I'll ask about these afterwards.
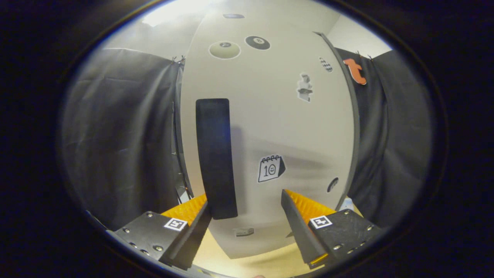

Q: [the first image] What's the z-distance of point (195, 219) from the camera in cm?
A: about 7.9 cm
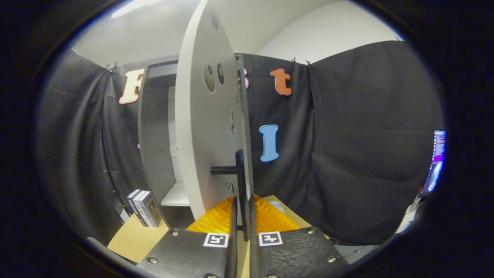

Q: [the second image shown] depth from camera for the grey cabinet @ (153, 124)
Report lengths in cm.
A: about 45.0 cm
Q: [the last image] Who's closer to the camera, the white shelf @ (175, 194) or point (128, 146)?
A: the white shelf @ (175, 194)
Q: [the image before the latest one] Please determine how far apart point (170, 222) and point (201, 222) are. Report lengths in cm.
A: about 2.8 cm
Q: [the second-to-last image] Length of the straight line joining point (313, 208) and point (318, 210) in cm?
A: about 0.7 cm
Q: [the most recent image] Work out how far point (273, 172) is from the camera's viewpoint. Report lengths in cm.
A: about 107.9 cm
